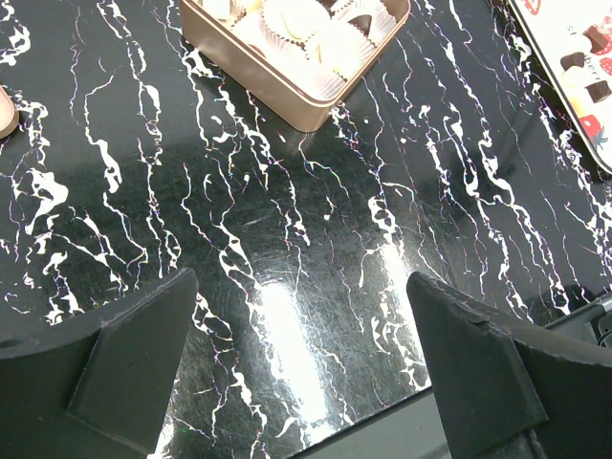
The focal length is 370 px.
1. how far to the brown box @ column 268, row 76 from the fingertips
Measured at the fingertips, my distance to the brown box @ column 268, row 76 is 265 mm.
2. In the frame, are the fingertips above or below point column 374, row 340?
In the frame, the fingertips are above point column 374, row 340.
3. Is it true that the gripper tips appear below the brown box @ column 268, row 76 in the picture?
Yes.
